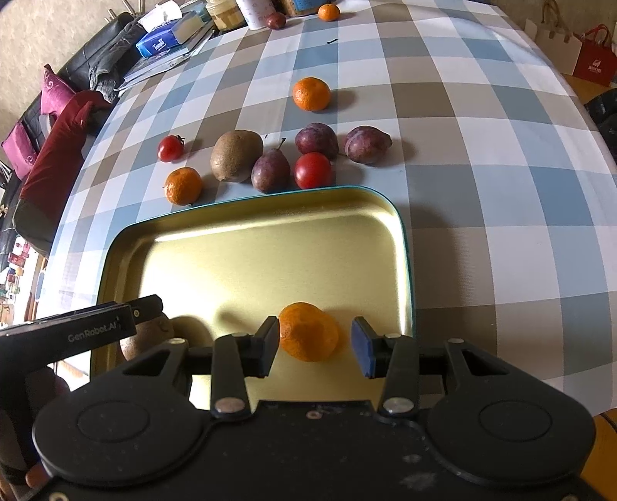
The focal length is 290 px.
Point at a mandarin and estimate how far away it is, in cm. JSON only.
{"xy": [308, 331], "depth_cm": 17.8}
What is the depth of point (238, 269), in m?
0.252
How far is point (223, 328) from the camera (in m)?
0.237
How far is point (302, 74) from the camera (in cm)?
36.1
